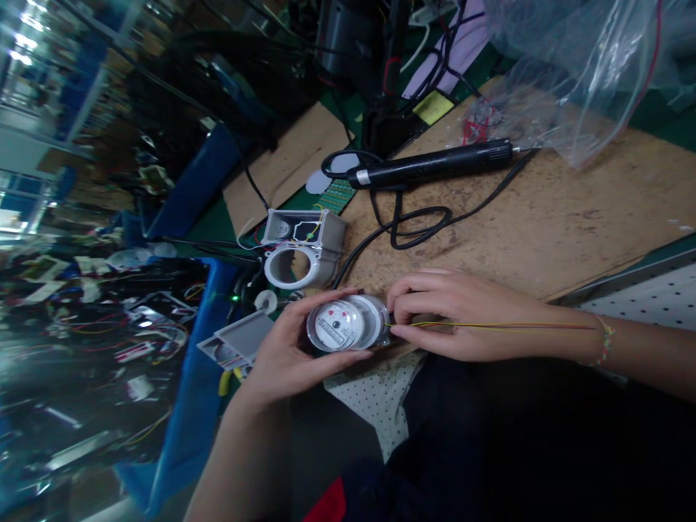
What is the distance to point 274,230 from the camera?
1.173 feet

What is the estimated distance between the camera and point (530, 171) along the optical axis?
0.653 ft

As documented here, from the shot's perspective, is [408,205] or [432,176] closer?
[432,176]

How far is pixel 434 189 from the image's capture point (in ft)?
0.89

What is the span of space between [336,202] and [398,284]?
0.26 meters

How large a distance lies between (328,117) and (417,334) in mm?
552

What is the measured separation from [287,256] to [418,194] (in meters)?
0.23

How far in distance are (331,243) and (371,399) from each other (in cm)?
46.4

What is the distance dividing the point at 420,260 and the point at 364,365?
0.19m

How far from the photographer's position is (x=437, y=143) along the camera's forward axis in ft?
0.93

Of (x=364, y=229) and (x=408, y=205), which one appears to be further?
(x=364, y=229)

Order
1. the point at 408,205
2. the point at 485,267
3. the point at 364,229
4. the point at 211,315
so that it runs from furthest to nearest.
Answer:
the point at 211,315 → the point at 364,229 → the point at 408,205 → the point at 485,267

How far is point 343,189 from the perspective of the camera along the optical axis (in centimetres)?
39.6

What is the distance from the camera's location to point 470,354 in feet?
0.50

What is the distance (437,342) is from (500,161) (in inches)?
9.56

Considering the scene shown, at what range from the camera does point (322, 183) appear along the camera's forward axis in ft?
1.47

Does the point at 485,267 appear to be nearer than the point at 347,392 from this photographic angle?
Yes

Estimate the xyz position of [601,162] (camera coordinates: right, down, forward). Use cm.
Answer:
(23.0, -12.2, 16.0)

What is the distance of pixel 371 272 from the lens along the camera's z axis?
0.31m

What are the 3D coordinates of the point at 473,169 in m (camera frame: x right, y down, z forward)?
(0.134, -0.132, 0.222)

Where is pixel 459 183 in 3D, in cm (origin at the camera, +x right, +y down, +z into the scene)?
(13.3, -12.5, 25.1)

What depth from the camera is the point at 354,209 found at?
0.36 meters

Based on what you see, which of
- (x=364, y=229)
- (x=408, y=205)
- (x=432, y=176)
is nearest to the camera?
(x=432, y=176)
